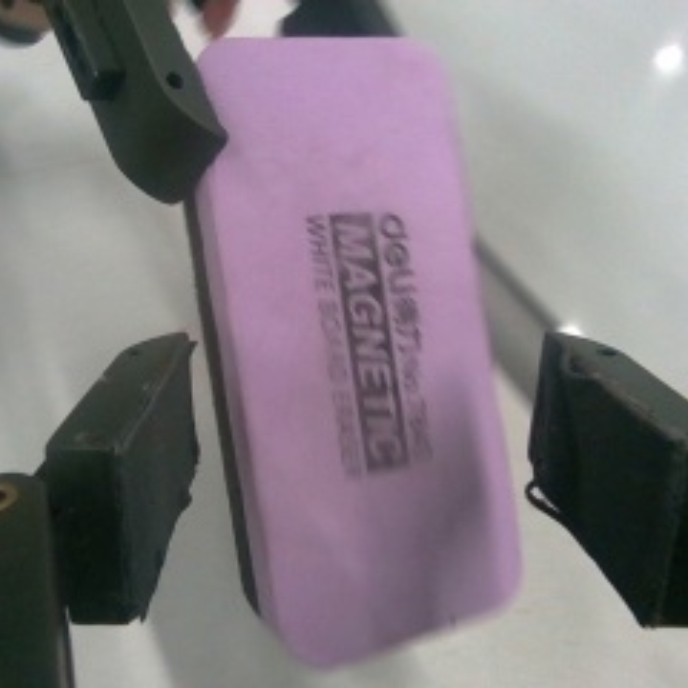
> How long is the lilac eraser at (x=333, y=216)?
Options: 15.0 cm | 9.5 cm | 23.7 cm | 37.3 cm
9.5 cm
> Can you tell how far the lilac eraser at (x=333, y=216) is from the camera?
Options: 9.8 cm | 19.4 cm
9.8 cm
